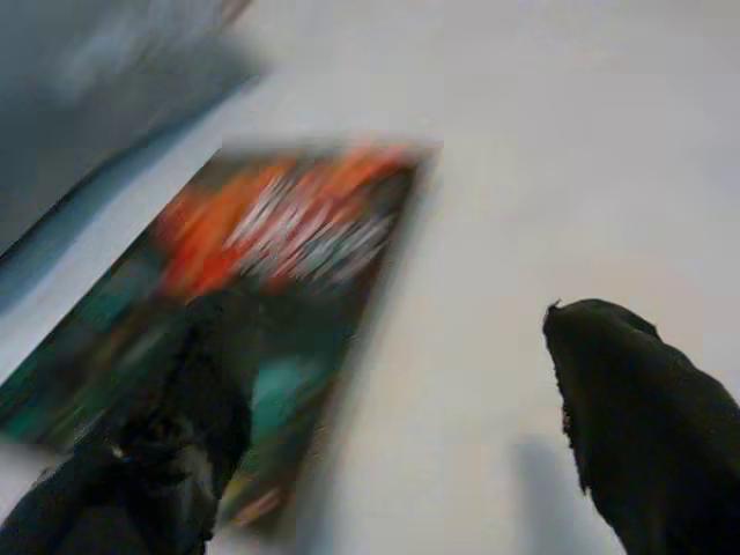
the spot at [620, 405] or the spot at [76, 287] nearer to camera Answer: spot at [620, 405]
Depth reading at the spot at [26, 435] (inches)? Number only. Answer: 8.1
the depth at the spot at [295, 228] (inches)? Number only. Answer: 10.0
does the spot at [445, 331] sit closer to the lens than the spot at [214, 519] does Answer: No.
